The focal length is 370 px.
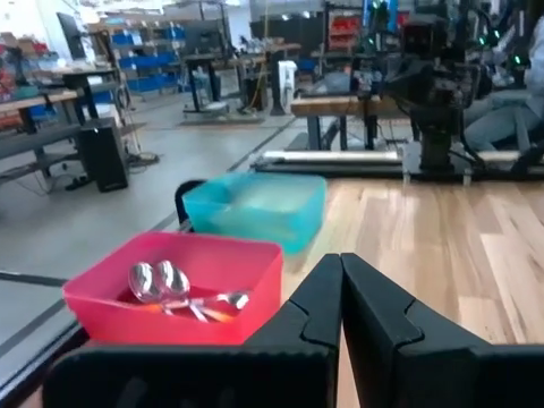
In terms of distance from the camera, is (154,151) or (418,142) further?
(154,151)

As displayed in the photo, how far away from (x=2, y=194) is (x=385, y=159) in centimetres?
397.4

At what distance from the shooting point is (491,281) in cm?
38.7

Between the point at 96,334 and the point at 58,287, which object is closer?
the point at 96,334

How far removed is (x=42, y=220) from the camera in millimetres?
2991

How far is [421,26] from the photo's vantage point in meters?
0.468

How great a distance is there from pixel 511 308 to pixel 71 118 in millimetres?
4249

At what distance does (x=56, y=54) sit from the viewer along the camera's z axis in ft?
14.253

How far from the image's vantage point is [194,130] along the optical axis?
529.4 centimetres

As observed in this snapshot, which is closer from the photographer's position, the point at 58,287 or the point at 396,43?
the point at 396,43

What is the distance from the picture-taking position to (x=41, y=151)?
392.2 centimetres

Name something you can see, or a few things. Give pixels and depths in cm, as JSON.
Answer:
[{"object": "table", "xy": [489, 244], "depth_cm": 45.6}]

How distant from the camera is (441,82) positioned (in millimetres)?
472

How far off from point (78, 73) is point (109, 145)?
90.4 centimetres

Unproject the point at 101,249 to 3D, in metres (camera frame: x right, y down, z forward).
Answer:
(-1.059, 0.289, 2.410)

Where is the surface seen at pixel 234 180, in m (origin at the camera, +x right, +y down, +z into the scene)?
(-0.063, -0.040, 0.641)

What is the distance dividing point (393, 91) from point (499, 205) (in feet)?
0.878

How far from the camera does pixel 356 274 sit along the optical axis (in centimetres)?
8.7
